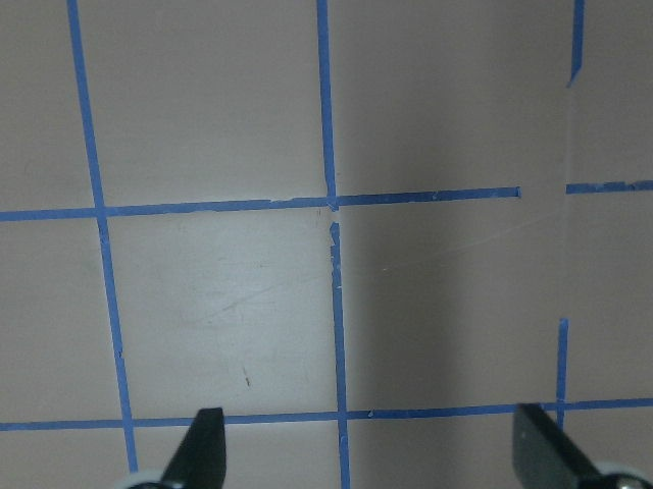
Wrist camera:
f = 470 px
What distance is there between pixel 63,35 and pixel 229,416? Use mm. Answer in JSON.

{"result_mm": 425}

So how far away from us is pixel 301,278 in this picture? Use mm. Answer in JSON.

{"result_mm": 496}

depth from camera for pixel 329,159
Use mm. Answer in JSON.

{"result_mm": 473}

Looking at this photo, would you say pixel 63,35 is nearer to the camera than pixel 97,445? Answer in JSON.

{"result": true}

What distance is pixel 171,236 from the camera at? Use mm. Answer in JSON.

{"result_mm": 490}

